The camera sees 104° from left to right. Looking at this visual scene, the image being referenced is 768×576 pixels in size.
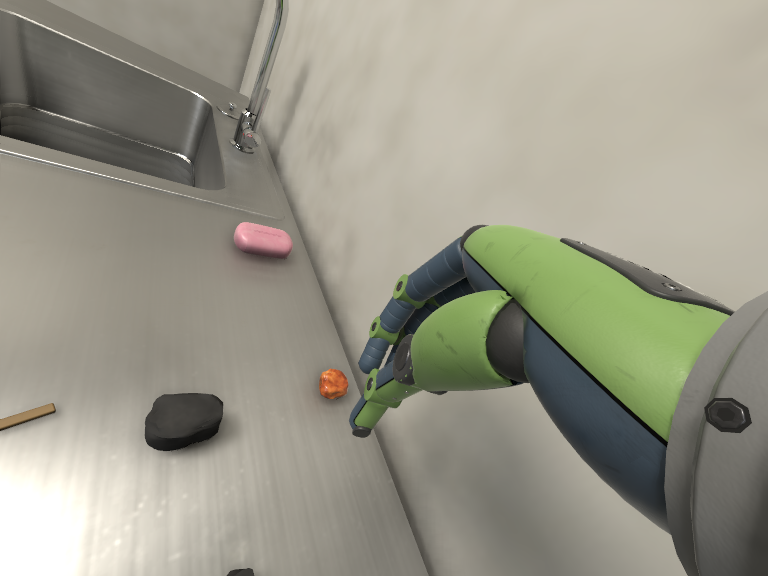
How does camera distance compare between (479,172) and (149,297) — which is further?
(149,297)

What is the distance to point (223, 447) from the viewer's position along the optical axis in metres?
0.269

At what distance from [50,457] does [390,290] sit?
1.030 ft

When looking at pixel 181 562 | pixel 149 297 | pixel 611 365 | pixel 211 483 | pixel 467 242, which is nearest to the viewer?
pixel 611 365

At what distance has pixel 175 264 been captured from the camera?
378 mm

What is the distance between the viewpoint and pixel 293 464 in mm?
290

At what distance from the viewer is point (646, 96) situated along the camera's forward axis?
201 millimetres

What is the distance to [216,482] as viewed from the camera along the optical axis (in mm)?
249

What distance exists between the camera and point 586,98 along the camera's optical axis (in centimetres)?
22.8

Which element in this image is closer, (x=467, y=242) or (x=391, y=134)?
(x=467, y=242)

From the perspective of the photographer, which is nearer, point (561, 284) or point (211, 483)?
point (561, 284)

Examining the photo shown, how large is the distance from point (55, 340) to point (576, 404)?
1.234 feet

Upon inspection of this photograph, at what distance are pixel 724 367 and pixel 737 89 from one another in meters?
0.236

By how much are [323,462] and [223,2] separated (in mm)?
1324

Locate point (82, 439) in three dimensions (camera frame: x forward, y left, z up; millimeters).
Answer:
(225, 224, -113)

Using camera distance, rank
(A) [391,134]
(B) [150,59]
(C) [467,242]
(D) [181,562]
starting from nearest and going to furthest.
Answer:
1. (C) [467,242]
2. (D) [181,562]
3. (A) [391,134]
4. (B) [150,59]

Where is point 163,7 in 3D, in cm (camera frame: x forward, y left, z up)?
(90.6, 66.1, 84.1)

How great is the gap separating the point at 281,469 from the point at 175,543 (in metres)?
0.086

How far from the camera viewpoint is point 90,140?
0.701 m

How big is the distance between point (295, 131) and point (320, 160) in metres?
0.172

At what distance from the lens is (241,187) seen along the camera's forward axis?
1.899 ft

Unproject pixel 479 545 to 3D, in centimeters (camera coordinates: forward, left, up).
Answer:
(25.8, -8.2, -22.0)

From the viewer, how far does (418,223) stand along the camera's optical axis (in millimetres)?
351
